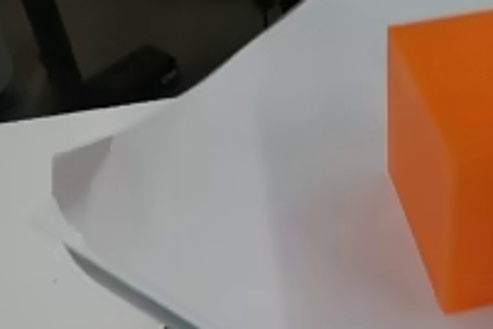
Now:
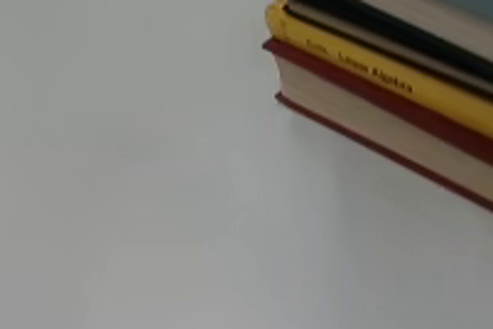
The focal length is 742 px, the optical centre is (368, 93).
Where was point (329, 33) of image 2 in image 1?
out of view
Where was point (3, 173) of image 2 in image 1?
out of view
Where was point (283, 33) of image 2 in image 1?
out of view
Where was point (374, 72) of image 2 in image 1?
out of view
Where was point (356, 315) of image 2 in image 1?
out of view
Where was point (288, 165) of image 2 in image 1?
out of view
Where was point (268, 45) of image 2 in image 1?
out of view
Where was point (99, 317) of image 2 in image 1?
out of view
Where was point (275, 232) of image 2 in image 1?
out of view
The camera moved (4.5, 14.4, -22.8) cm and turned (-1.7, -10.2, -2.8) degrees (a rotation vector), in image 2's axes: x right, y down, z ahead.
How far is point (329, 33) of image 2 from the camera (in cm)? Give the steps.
In image 1: out of view, so can't triangulate
Depth ≈ 44.3 cm
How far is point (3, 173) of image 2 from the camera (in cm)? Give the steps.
In image 1: out of view, so can't triangulate
Depth ≈ 47.3 cm
